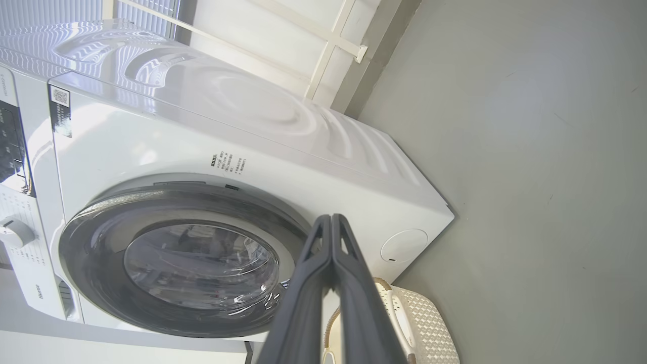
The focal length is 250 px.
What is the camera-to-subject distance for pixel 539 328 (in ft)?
1.049

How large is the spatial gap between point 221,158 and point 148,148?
3.66 inches

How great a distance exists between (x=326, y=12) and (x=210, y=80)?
666mm

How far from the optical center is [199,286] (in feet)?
1.711

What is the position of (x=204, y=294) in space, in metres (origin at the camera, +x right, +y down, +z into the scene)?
(-0.263, 0.250, 0.537)

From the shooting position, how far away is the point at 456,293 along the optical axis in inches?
17.65

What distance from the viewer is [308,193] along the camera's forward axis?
0.390 m

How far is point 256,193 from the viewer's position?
0.369 meters

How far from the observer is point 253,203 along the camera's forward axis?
0.343 metres

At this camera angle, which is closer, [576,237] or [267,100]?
[576,237]

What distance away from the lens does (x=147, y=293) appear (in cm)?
48.3

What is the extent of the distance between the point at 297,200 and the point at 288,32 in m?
0.787

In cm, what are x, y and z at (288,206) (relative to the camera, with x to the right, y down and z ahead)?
(-5.7, 3.8, 39.1)

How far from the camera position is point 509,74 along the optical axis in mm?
464

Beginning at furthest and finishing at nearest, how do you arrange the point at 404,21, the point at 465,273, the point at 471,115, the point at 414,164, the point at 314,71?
the point at 314,71 > the point at 404,21 > the point at 414,164 > the point at 471,115 > the point at 465,273

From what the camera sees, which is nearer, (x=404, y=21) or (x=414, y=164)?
(x=414, y=164)

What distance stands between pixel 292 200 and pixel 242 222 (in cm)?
8.2

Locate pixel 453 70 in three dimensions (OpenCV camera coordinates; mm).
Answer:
(326, -284, 616)

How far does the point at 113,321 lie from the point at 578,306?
82.6 cm

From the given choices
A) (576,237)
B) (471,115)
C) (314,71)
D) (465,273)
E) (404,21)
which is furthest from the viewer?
(314,71)

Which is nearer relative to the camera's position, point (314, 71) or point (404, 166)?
point (404, 166)

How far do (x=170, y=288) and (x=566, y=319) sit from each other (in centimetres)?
66.5

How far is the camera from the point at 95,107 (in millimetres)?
284
